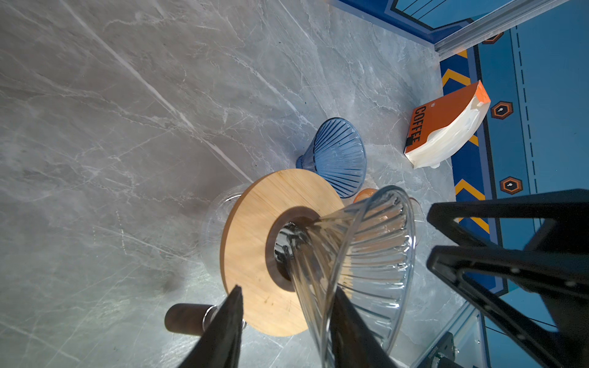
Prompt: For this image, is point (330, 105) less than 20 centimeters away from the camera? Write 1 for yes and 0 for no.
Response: 0

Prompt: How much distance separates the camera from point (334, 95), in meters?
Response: 0.371 meters

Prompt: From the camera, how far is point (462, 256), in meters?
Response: 0.106 meters

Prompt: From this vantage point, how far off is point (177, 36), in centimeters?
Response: 23.9 centimeters

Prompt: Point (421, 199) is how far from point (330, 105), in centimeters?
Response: 34.4 centimeters

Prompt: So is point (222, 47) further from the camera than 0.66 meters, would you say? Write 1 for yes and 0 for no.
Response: 0

